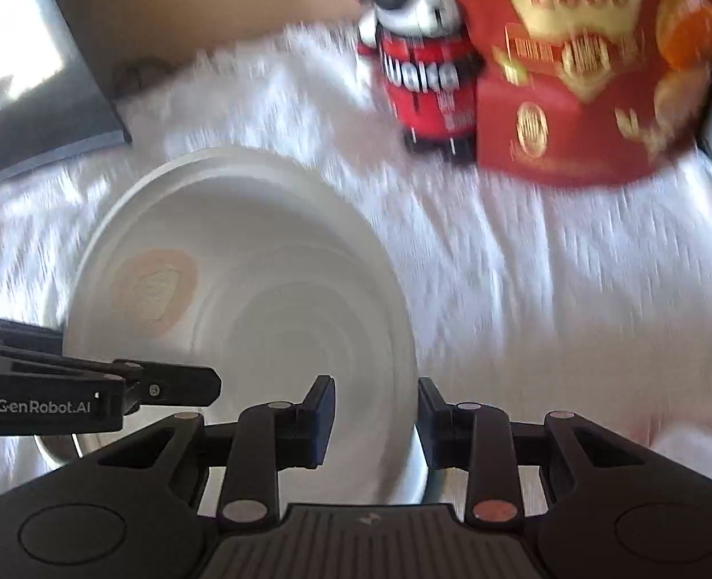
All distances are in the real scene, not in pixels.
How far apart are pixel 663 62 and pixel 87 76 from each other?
1.760 ft

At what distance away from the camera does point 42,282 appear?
425 millimetres

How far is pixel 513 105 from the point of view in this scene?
304 mm

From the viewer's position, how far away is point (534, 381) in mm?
295

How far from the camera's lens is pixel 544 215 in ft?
1.183

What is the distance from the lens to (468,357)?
31.7 centimetres

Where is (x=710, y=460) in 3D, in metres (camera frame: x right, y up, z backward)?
(0.261, -0.130, -0.218)

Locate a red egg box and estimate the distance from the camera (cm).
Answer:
(593, 45), 22.5 cm

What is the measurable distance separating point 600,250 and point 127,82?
60.4 cm

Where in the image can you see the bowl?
[252, 272]

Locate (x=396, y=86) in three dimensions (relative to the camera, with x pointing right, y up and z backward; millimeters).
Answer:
(33, 169, -330)

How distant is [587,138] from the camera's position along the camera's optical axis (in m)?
0.296

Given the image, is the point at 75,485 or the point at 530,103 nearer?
the point at 75,485

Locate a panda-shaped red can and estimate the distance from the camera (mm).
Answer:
(423, 73), 306 mm

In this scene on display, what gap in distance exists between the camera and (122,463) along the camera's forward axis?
70 mm

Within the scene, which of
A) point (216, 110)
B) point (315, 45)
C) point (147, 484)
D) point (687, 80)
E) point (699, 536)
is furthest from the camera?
point (216, 110)

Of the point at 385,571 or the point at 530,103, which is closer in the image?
the point at 385,571

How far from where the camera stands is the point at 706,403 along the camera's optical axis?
0.792ft

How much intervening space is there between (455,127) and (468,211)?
78 mm

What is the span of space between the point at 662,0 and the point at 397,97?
0.239m
